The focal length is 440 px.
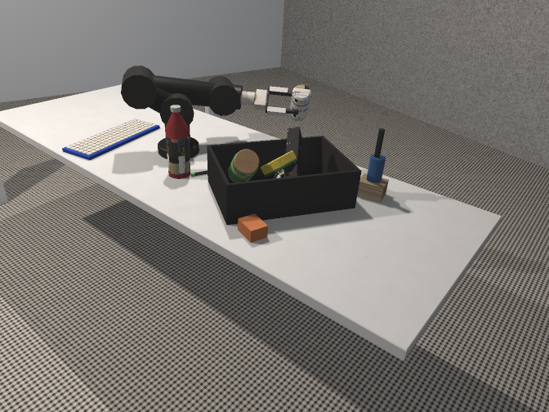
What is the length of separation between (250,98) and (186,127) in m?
0.318

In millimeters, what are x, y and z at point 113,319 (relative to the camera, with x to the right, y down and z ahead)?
(-635, 444, 1703)

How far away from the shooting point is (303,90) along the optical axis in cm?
149.7

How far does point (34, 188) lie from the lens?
2534 millimetres

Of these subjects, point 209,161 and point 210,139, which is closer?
point 209,161

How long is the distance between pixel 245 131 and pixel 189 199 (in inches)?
22.39

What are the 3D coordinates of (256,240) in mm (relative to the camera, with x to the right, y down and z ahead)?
(-47, 88, 1109)

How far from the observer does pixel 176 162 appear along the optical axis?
134.2 cm

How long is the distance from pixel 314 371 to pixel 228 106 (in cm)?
97.8

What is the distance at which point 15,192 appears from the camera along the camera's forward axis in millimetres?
2482

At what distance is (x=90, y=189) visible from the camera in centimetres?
256.2

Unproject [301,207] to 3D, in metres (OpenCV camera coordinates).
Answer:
(0.072, 0.003, 1.213)

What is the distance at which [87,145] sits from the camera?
1.514 meters

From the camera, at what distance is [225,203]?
1.149 metres

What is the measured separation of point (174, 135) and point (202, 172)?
15.8cm

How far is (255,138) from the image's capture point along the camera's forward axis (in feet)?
5.538

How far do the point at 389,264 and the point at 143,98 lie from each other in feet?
2.910

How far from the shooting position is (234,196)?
112.7 cm

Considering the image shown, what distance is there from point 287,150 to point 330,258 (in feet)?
1.179
